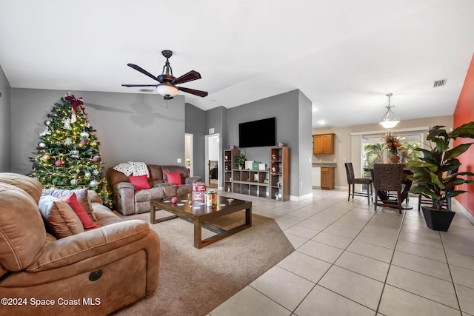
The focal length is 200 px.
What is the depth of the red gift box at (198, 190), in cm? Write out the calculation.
Edge pixels: (198, 182), (198, 201)
True span ≈ 29.8 cm
Apparent span = 201 - 182 = 19 px
Distance from the camera = focal length × true span / apparent span = 200 × 29.8 / 19 = 313.7 cm
